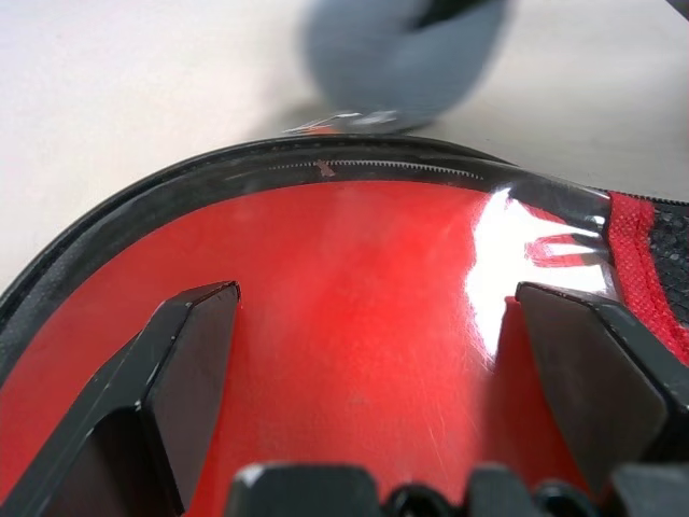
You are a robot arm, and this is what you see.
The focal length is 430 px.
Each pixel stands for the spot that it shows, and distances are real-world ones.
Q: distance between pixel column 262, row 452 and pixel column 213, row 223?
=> 0.064 meters.
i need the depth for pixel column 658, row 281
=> 0.111 meters.
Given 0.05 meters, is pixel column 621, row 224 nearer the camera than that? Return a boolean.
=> False
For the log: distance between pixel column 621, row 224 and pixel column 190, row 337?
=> 0.117 meters.
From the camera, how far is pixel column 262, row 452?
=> 0.090 meters.
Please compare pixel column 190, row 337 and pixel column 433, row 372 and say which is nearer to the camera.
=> Pixel column 190, row 337.
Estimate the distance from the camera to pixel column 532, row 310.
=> 0.097 meters.
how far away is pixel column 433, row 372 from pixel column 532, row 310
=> 0.027 meters.
